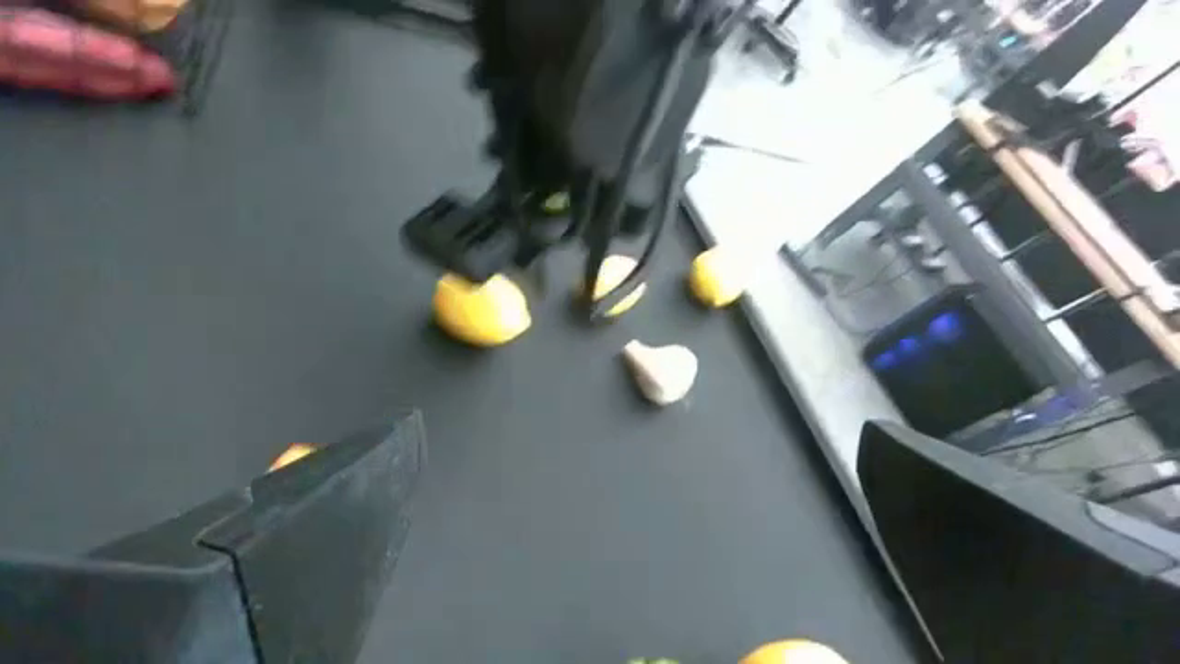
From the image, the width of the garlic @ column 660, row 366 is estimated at 5.3 cm.
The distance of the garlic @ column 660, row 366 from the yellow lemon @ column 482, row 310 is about 16.2 cm.
